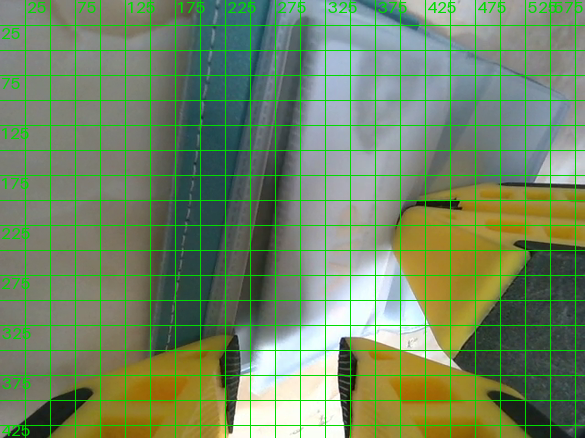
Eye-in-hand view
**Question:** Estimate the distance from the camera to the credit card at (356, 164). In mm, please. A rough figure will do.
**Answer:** 89 millimeters

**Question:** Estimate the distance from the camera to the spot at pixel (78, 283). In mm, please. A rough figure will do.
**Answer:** 72 millimeters

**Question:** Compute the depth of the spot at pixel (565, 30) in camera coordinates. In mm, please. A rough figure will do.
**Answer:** 142 millimeters

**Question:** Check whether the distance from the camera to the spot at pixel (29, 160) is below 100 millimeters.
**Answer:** yes

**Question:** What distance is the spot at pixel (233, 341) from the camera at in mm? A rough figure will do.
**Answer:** 86 millimeters

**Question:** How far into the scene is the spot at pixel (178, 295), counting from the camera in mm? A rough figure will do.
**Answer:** 83 millimeters

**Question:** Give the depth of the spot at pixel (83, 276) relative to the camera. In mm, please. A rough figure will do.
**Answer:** 72 millimeters

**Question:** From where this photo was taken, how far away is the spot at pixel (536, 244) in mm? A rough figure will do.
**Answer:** 81 millimeters

